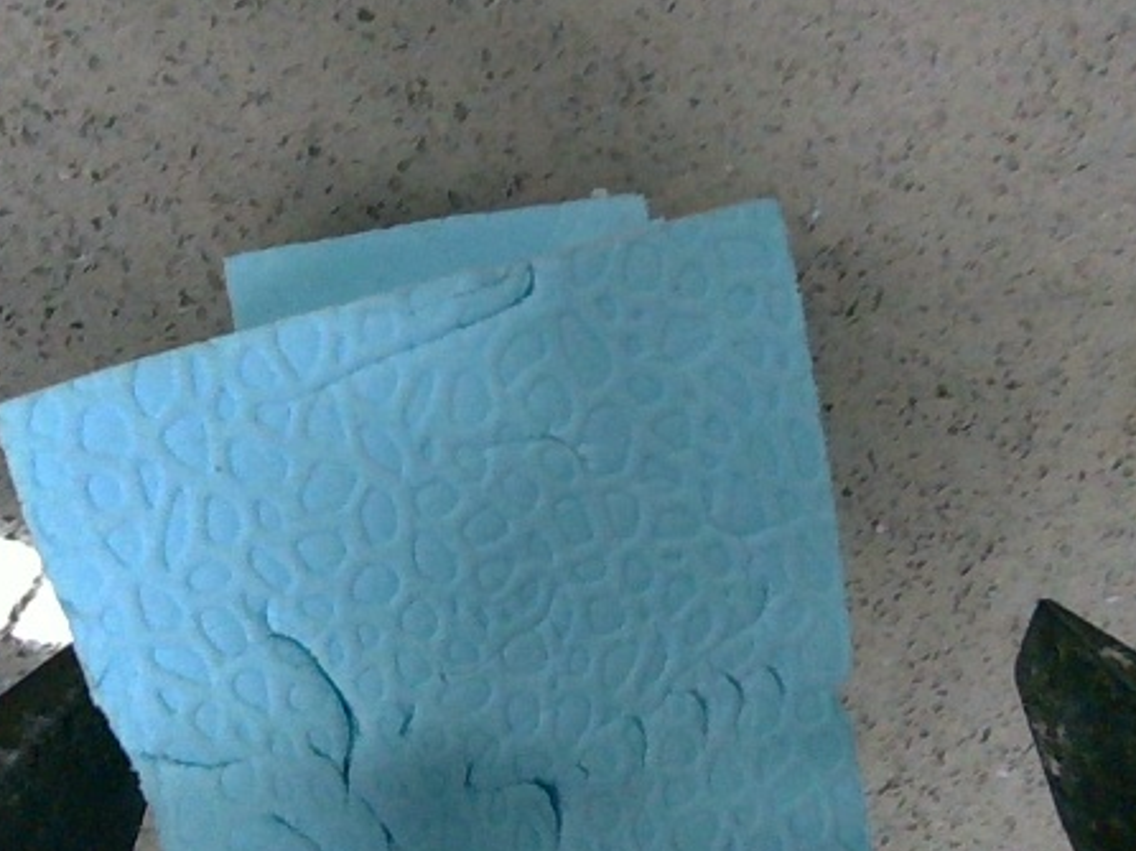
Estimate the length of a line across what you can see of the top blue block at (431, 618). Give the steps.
Real span ≈ 5.9 cm
Edge pixels: (110, 724), (831, 488)
Apparent span = sqrt((831 - 110)^2 + (724 - 488)^2) = 759 px
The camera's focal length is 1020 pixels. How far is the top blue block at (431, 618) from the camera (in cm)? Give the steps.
Distance = focal length * real span / apparent span = 1020 * 5.9 / 759 = 7.9 cm
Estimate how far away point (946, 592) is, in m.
0.222
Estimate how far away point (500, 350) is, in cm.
7.5
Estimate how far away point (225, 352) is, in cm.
7.2
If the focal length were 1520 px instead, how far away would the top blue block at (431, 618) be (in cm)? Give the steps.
Distance = focal length * real span / apparent span = 1520 * 5.9 / 759 = 11.8 cm
